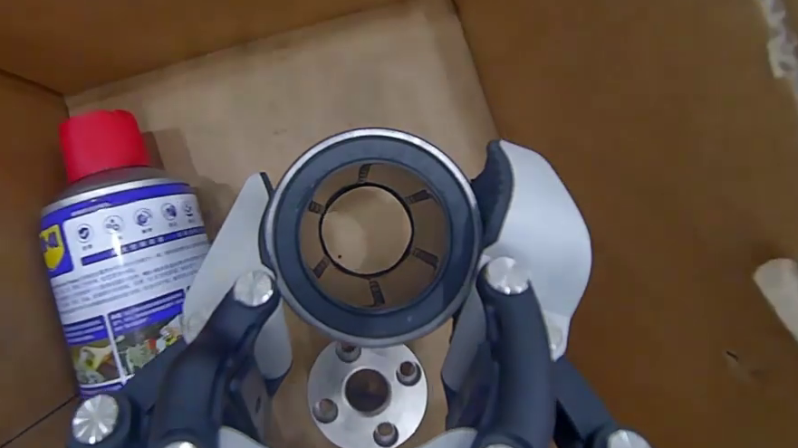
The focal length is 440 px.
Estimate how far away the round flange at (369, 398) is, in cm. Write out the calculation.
True size: about 5.4 cm
Edges: (308, 397), (425, 400)
Size in pixels = sqrt((425 - 308)^2 + (400 - 397)^2) = 117 px
Depth = focal length * true size / size in pixels = 440 * 5.4 / 117 = 20.3 cm
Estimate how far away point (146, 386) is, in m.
0.082
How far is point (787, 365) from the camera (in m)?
0.094
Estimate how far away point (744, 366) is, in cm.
10.8
